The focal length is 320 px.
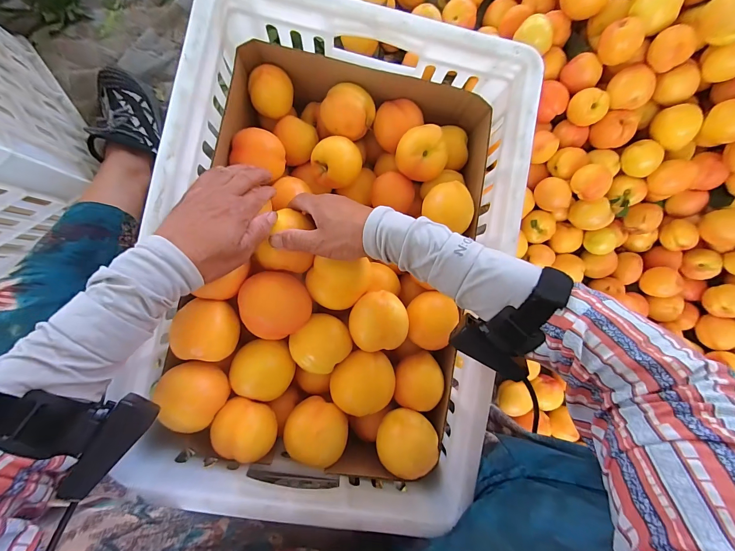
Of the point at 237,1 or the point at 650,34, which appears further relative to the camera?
the point at 650,34

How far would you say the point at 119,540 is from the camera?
267 millimetres

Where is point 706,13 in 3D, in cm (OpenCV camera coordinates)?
(47.8, -37.0, 44.6)

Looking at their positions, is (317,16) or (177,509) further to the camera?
(317,16)

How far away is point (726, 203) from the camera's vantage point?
1.878ft

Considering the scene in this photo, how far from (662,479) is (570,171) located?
1.749 ft

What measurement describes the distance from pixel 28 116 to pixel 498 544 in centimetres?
70.8

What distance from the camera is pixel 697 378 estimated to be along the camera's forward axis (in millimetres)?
187

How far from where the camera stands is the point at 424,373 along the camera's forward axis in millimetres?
367

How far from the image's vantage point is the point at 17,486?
0.193 m

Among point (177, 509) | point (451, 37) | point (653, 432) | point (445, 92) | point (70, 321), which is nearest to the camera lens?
point (653, 432)

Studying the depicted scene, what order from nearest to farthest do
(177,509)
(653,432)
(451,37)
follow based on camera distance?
1. (653,432)
2. (177,509)
3. (451,37)

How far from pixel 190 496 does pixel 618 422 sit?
348 mm

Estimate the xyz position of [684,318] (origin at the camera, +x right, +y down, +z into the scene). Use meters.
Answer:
(0.625, 0.084, 0.624)

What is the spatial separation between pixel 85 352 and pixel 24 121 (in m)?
0.393

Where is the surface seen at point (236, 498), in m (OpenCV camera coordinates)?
(-0.122, 0.206, 0.293)

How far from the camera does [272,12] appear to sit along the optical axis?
33.0 cm

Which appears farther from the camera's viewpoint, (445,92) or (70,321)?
(445,92)

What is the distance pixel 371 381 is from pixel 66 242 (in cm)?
38.6

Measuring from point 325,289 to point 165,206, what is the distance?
0.555 feet

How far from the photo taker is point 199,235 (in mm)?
266

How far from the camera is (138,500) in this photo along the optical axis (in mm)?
274

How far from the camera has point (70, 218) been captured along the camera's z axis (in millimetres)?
390
